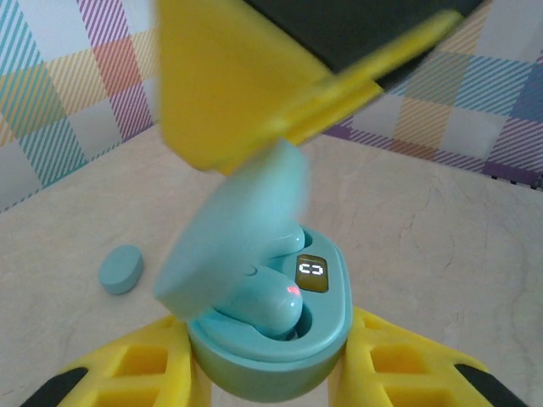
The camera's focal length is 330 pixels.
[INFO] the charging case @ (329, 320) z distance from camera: 7.0 centimetres.
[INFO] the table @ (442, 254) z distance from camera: 42.6 centimetres.
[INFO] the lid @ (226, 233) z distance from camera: 5.5 centimetres.
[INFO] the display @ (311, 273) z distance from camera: 8.6 centimetres.
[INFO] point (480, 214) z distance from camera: 48.4 centimetres.
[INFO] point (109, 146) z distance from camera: 64.8 centimetres.
